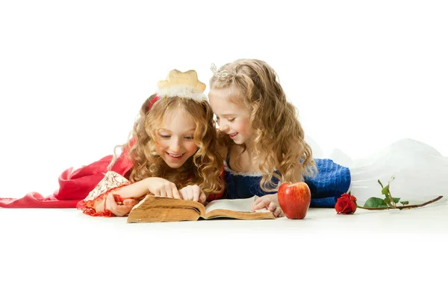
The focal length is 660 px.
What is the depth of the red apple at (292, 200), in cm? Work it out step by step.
Endpoints: (294, 182), (294, 219)
Actual size ≈ 18.6 cm
Size in pixels = 219 − 182 = 37 px
Depth = focal length × actual size / size in pixels = 660 × 18.6 / 37 = 331.8 cm
